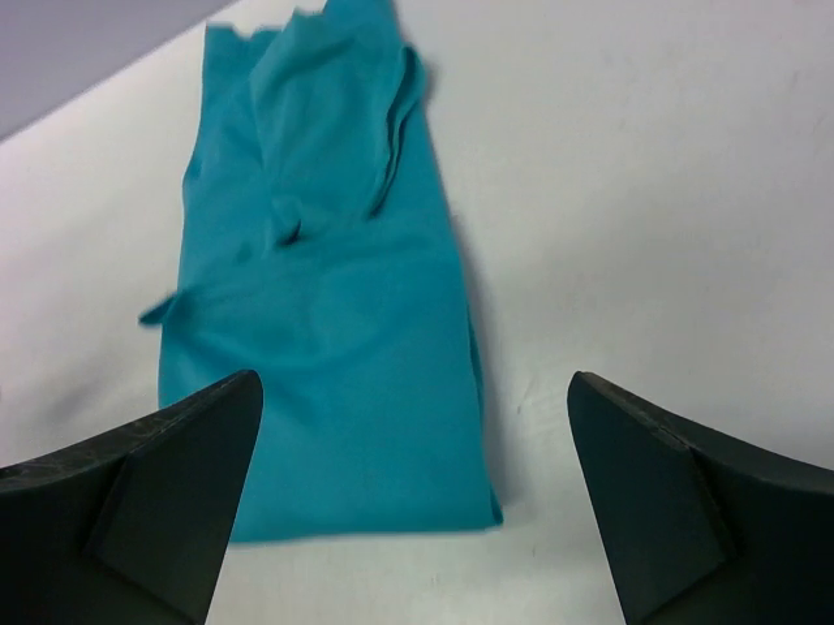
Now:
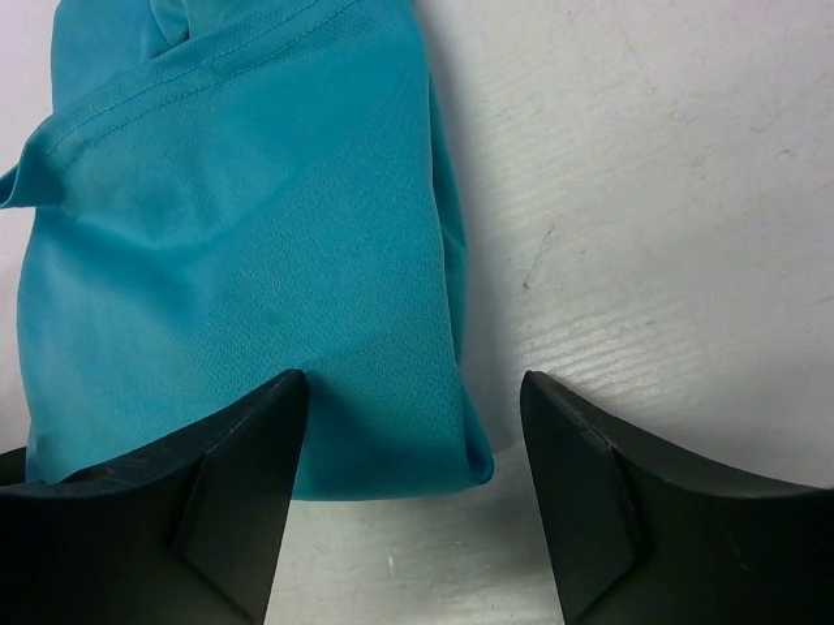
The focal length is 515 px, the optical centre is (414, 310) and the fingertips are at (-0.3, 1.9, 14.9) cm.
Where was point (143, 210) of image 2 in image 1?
[264, 341]
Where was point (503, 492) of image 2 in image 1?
[509, 534]
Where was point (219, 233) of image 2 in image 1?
[321, 361]
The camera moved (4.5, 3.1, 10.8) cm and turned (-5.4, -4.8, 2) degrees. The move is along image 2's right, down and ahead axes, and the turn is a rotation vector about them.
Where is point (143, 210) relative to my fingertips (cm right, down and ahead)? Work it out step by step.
In image 1: (264, 341)
Lens distortion: small
Corrected for the turn = (264, 341) rotated by (5.4, 4.8, -2) degrees = (310, 297)
Parallax in x = 310 - 143 = 167 px
Pixels from centre = 310 - 414 = -104 px
Depth = (focal length * move right - pixels from centre * move ahead) / parallax = (515 * 4.5 - (-104) * 10.8) / 167 = (2317.5 - (-1123.2)) / 167 = 3440.7 / 167 = 20.6 cm
Right of the camera = (x - centre x) * depth / focal length = (143 - 414) * 20.6 / 515 = -10.8 cm
Down from the camera = (y - centre y) * depth / focal length = (210 - 310) * 20.6 / 515 = -4.0 cm
Offset = (right, down, depth) - fingertips = (-10.8, -4.0, 20.6) - (-0.3, 1.9, 14.9) = (-10.5, -5.9, 5.7) cm
Would closing now pinch that exact spot? no
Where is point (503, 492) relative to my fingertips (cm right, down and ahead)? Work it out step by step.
In image 1: (509, 534)
Lens distortion: small
Corrected for the turn = (509, 534) rotated by (5.4, 4.8, -2) degrees = (557, 478)
Parallax in x = 557 - 503 = 54 px
Pixels from centre = 557 - 414 = 143 px
Depth = (focal length * move right - pixels from centre * move ahead) / parallax = (515 * 4.5 - 143 * 10.8) / 54 = (2317.5 - 1544.4) / 54 = 773.1 / 54 = 14.3 cm
Right of the camera = (x - centre x) * depth / focal length = (503 - 414) * 14.3 / 515 = 2.5 cm
Down from the camera = (y - centre y) * depth / focal length = (492 - 310) * 14.3 / 515 = 5.1 cm
Offset = (right, down, depth) - fingertips = (2.5, 5.1, 14.3) - (-0.3, 1.9, 14.9) = (2.8, 3.2, -0.6) cm
Would closing now pinch that exact spot? maybe
